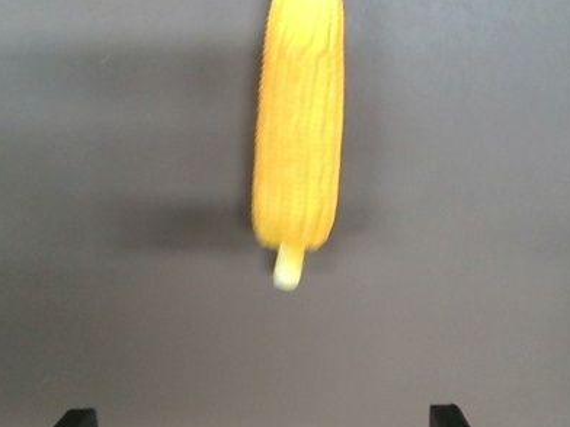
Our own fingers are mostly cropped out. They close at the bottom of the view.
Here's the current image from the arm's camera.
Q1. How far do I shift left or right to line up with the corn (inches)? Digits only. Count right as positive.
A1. 0.4

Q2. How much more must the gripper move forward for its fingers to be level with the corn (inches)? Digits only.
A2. 5.8

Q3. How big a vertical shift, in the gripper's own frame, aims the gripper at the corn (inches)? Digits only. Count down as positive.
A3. -4.0

